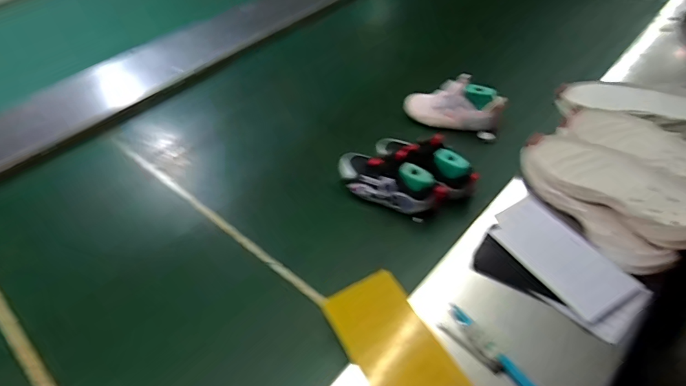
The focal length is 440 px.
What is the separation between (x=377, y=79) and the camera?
155.1 cm

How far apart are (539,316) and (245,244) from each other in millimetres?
440

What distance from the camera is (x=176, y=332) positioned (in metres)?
0.728

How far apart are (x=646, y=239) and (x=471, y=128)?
370mm

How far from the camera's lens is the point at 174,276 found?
0.741 metres

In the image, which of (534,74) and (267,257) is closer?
(267,257)

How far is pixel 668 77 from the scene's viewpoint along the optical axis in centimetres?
104.5

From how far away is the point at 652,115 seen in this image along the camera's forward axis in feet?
2.324

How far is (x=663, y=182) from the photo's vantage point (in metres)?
0.572

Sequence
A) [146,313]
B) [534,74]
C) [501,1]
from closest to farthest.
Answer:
1. [146,313]
2. [501,1]
3. [534,74]

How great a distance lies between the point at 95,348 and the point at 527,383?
61.2 cm

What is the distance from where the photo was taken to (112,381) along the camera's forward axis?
2.226ft

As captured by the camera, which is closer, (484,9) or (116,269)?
(116,269)

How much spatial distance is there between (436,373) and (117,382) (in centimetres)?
48.5

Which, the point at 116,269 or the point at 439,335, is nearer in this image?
the point at 439,335

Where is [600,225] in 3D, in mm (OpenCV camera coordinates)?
(350, 45, 591)

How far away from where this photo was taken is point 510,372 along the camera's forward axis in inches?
19.33

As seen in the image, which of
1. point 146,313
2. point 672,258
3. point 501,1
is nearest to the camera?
point 672,258

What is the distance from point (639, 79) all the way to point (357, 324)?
1.022 meters

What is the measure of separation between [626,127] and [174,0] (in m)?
1.887

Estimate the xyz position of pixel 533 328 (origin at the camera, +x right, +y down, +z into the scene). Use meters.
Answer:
(0.243, 0.173, 0.560)

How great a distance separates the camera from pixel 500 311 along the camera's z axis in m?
0.583

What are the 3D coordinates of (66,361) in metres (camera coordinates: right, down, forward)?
(-0.405, 0.246, 0.667)
